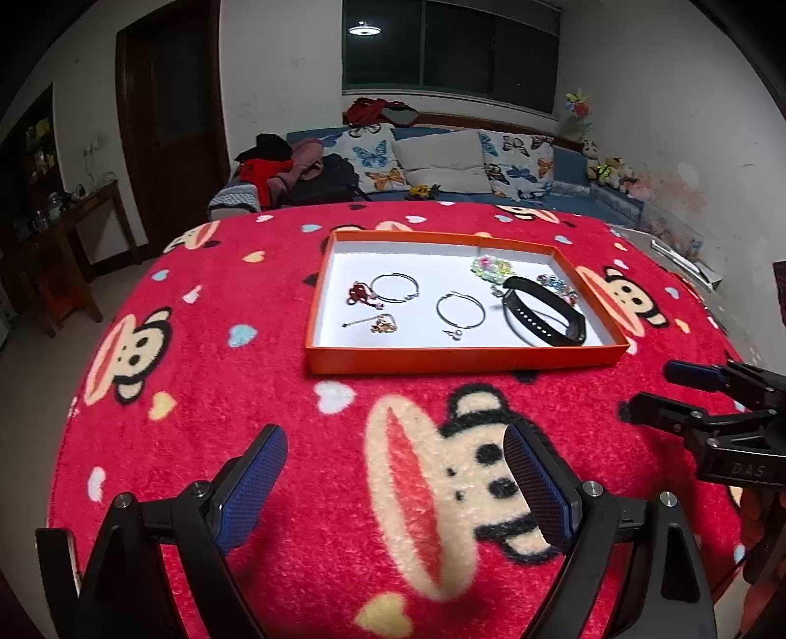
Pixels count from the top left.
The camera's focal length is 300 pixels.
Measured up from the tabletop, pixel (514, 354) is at 22 mm.
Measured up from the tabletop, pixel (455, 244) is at 18 mm.
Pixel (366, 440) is 0 mm above the tabletop.
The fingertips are 69 mm off the tabletop.
